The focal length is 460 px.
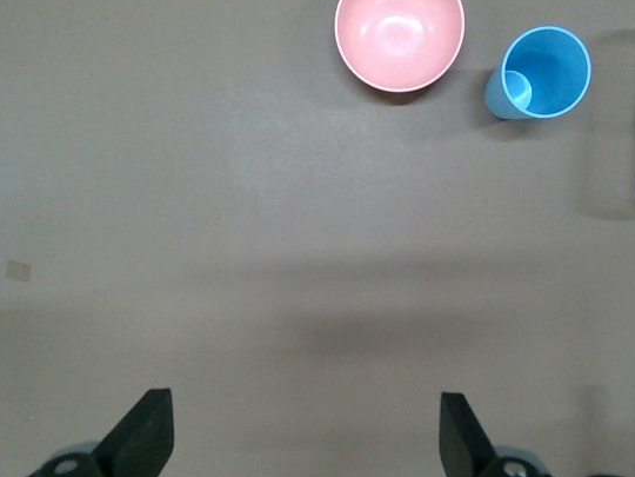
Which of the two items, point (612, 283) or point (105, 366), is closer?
point (612, 283)

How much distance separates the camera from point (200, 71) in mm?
540

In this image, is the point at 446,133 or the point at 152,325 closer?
the point at 446,133

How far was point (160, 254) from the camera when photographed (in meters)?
0.571

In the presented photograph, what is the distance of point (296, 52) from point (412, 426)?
1.575 ft

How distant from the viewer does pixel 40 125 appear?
56.3cm

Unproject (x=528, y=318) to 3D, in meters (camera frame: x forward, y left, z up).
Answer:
(0.545, -0.259, -0.098)

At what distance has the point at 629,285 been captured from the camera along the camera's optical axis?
531mm

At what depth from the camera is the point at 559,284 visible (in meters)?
0.537

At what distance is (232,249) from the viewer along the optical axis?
56.3cm

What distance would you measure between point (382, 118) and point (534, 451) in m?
0.460

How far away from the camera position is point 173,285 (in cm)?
57.4

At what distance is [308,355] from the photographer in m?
0.571

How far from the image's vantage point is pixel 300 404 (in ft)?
1.903

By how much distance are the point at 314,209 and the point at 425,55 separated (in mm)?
215

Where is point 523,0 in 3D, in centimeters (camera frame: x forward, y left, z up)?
(50.2, -23.6, 27.1)

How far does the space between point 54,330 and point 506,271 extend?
0.571 meters

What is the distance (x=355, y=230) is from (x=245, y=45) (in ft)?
0.828

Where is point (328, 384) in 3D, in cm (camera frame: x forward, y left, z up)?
(57.4, -1.5, -18.4)

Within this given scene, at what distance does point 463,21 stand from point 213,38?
0.283m
